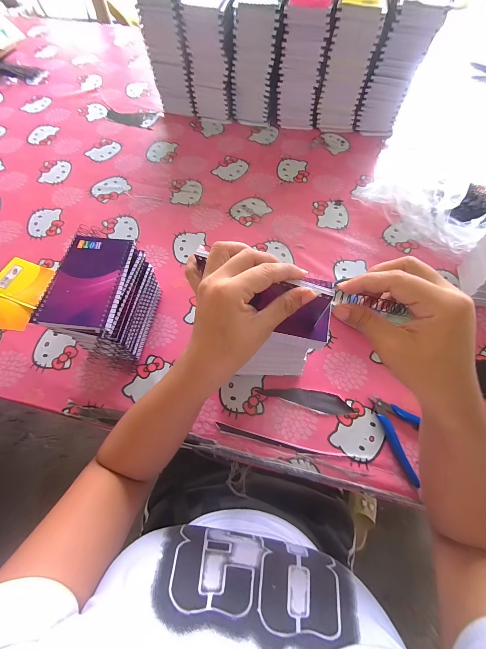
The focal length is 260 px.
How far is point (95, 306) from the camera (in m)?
0.340
